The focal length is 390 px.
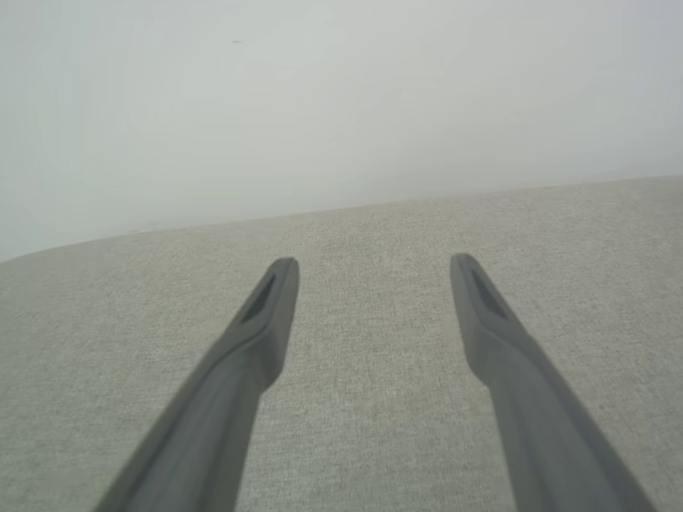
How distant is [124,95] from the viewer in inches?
21.81

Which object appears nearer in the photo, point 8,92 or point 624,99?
point 624,99

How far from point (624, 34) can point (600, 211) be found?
324 mm

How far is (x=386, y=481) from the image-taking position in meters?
0.168

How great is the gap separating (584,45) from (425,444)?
55.3cm

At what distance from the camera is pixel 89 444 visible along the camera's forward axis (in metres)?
0.212

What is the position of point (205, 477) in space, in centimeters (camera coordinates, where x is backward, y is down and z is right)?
(-6.6, 3.6, -2.2)

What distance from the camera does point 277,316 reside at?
0.092m

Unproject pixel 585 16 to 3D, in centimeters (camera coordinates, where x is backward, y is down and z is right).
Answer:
(-44.3, -31.7, 31.8)

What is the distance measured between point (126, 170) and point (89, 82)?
0.128 meters

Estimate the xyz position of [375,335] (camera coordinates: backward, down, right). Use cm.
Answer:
(-23.7, 4.9, 2.1)

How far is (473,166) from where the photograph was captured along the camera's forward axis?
0.568 m

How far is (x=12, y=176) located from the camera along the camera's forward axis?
2.091 ft

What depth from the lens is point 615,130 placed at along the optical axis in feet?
1.702

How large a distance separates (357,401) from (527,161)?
1.656 ft

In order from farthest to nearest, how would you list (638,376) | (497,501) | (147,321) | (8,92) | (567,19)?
(8,92) → (567,19) → (147,321) → (638,376) → (497,501)

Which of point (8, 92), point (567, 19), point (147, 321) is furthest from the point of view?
point (8, 92)

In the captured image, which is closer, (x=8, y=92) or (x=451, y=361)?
(x=451, y=361)

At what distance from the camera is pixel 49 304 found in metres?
0.336

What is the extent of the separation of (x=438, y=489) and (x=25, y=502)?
19.1 centimetres

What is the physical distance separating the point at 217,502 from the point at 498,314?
6.3 centimetres

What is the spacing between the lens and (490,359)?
0.075 meters

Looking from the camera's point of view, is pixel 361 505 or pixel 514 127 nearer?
pixel 361 505
